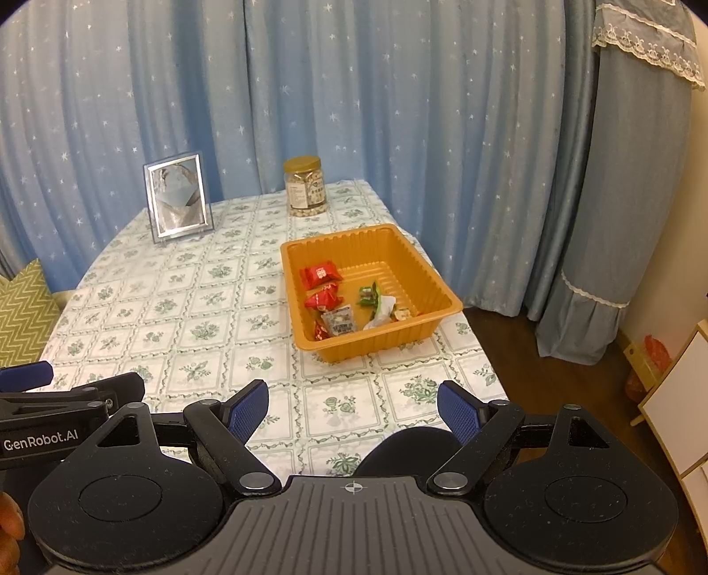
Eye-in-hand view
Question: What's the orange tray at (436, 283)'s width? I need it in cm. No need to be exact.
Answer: 22

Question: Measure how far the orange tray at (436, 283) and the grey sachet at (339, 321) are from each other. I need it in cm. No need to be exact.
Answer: 15

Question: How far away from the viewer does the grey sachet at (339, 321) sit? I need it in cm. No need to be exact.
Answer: 47

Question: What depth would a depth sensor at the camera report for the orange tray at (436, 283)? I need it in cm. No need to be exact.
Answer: 46

